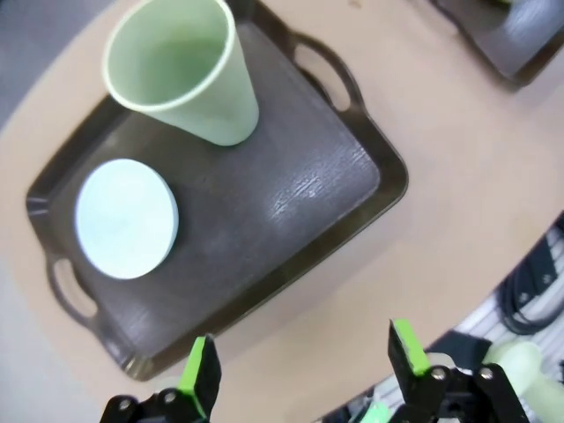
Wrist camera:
Input: Which of pixel (195, 22) and pixel (143, 118) is at the greater distance from the camera?
Output: Pixel (143, 118)
Input: So how far is pixel (442, 307) from pixel (446, 48)?
Output: Roughly 12.4 in
Input: Along the viewing direction, how far away is pixel (137, 396)?
Output: Roughly 12.9 in
Input: What depth does the camera see pixel (174, 325) at?
Output: Roughly 12.5 in
Input: Depth of pixel (348, 107) from the viewer?
Output: Roughly 12.5 in
Input: What's the straight distance from pixel (143, 118) over to pixel (174, 325)?
Output: Roughly 8.8 in
Input: Say whether pixel (442, 307) is located less than 8 in from the camera that shot this.
Output: No
